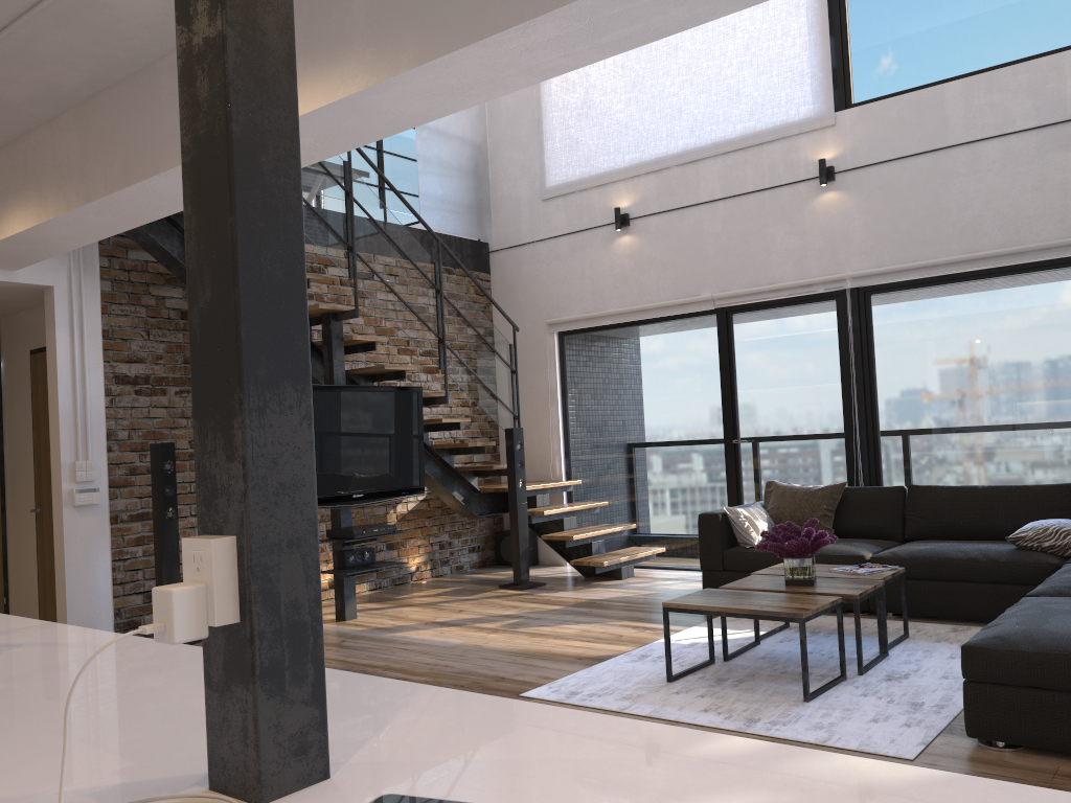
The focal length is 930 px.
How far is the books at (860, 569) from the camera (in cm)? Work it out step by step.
Edges: (835, 572), (896, 565)
Real size ≈ 30.6 cm
Size in pixels = √((896 − 835)² + (572 − 565)²) = 61 px
Depth = focal length × real size ÷ size in pixels = 930 × 30.6 ÷ 61 = 466.5 cm
